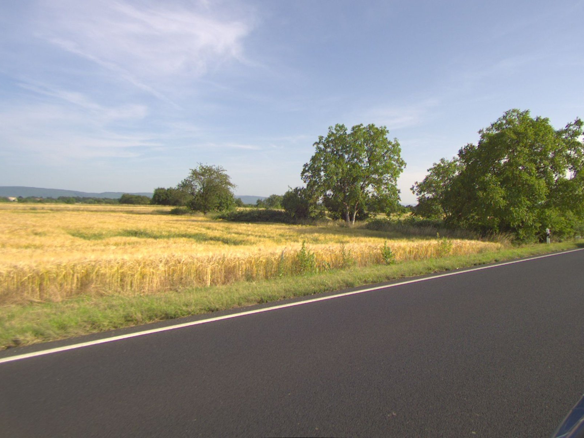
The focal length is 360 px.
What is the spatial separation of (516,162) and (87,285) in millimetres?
25530

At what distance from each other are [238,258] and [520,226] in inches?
948

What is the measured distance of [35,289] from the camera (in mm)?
7391

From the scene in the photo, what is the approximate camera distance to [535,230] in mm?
25833

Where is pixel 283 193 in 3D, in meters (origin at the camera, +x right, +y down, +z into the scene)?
(-1.05, -3.09, 46.49)

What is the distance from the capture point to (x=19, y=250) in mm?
13006

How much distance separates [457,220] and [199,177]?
4307 centimetres

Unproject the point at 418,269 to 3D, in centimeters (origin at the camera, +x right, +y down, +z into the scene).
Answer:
(344, 132, 972)

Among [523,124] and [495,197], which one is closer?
[495,197]

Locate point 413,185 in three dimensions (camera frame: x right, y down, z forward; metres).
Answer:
(14.86, -3.92, 43.69)

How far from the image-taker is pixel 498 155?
2511 centimetres

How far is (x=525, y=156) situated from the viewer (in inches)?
883

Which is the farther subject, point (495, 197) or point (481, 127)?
point (481, 127)

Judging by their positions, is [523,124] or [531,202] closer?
[531,202]

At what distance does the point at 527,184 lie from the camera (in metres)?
22.7

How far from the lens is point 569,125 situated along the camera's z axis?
25.5m

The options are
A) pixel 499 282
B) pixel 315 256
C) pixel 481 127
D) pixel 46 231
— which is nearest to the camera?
pixel 499 282

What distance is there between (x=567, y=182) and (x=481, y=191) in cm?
615

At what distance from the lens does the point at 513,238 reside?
24976 millimetres

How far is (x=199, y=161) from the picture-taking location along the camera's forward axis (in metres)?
61.7

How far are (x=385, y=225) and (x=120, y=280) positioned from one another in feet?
89.3

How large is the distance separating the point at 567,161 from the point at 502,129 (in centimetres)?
659

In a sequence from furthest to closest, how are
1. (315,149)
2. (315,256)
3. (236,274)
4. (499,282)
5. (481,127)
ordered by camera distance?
(315,149)
(481,127)
(315,256)
(236,274)
(499,282)
